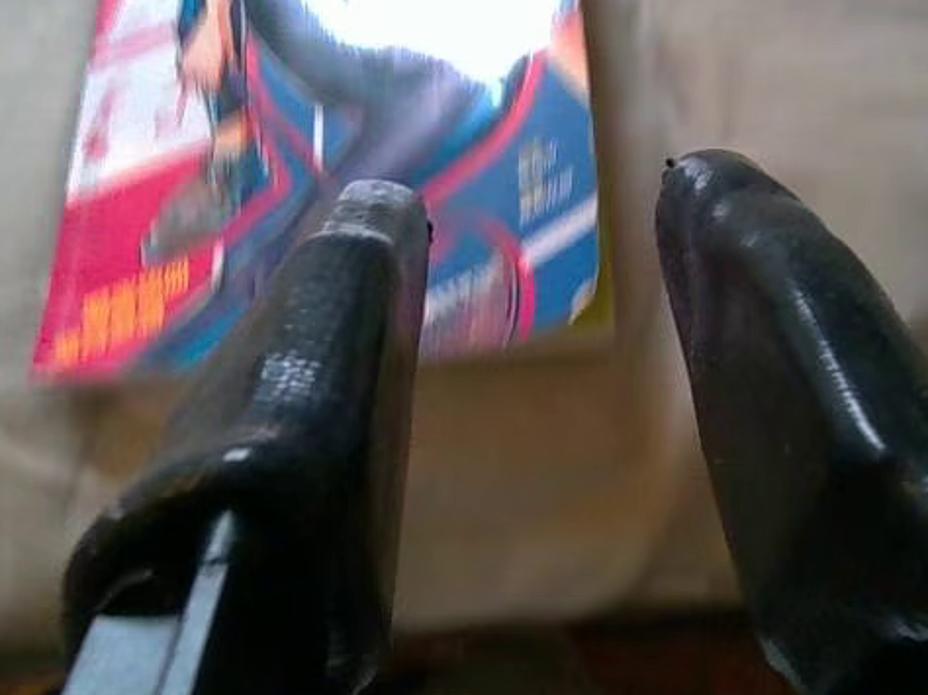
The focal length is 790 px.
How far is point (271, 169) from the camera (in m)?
0.21
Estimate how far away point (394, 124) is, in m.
0.21
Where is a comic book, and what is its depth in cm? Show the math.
Pixel: (341, 2)
Opposite edges: (83, 93), (586, 93)
Apparent size = 586 - 83 = 503 px
True size ≈ 14.3 cm
Depth = focal length * true size / apparent size = 790 * 14.3 / 503 = 22.5 cm
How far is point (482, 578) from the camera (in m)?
0.20
